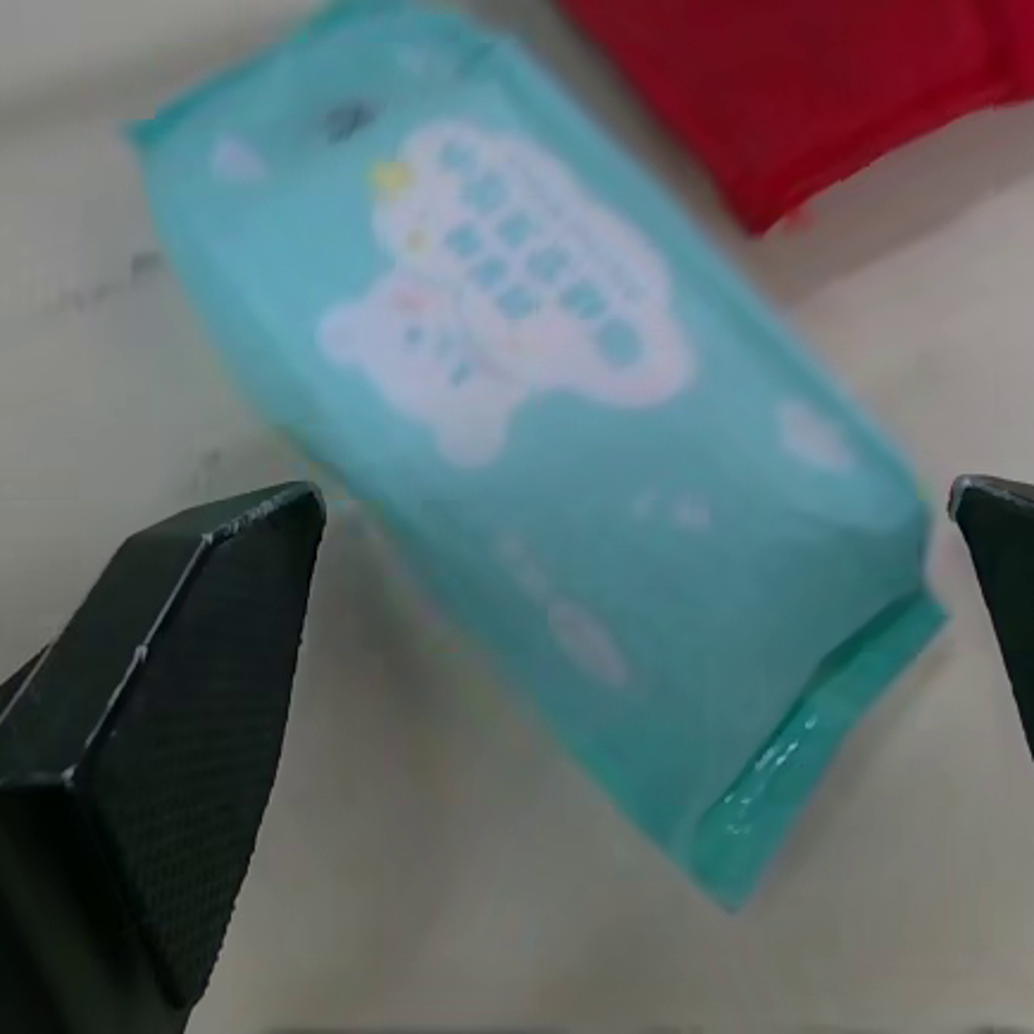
**Question:** Tell me how wide the teal wipes pack seen at (537, 368) is. (Unit: centimetres)
**Answer:** 4.8 centimeters

**Question:** Give the true size of the teal wipes pack seen at (537, 368) along its longest axis. (Unit: centimetres)
**Answer:** 10.3 centimeters

**Question:** Need depth of the teal wipes pack seen at (537, 368) from the camera. (Unit: centimetres)
**Answer:** 10.0 centimeters

